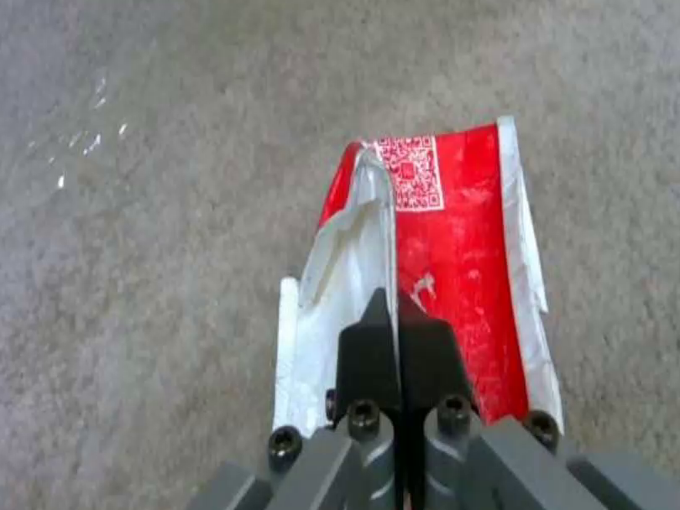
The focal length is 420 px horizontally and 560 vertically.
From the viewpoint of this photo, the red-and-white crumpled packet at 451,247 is 154 millimeters away.
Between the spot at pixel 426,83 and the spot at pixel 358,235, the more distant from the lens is the spot at pixel 426,83.
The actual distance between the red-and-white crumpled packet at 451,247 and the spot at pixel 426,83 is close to 64 millimeters.
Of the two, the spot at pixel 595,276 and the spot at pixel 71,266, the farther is the spot at pixel 71,266.
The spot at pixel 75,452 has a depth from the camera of 165 millimeters.
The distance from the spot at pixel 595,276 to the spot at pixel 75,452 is 206 millimeters.
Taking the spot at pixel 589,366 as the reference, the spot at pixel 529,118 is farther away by 31 millimeters.
